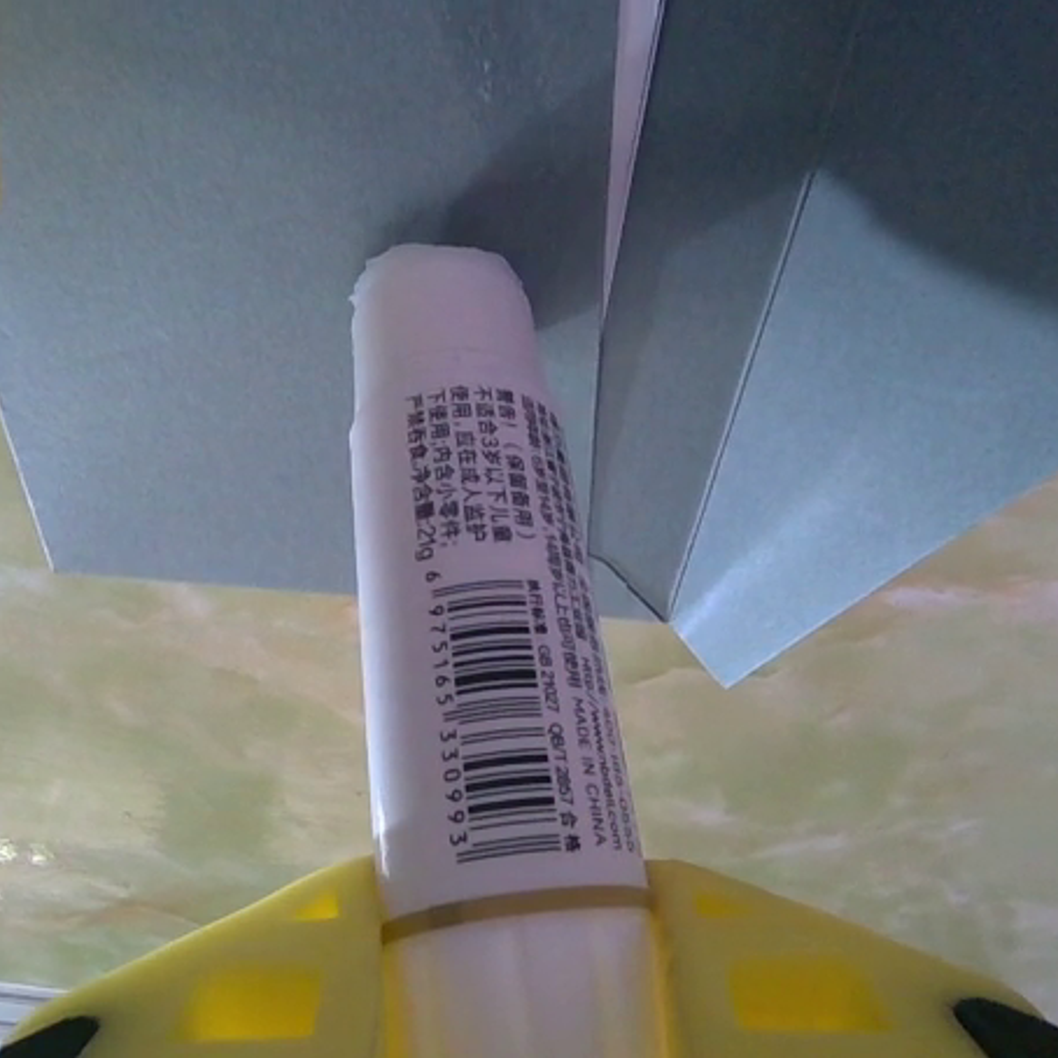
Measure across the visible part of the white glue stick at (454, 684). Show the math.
Real span ≈ 2.2 cm
Opposite edges: (368, 694), (604, 668)
Span in pixels = √((604 − 368)² + (694 − 668)²) = 237 px
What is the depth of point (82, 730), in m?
0.198
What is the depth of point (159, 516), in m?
0.153
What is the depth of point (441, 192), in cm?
11.3
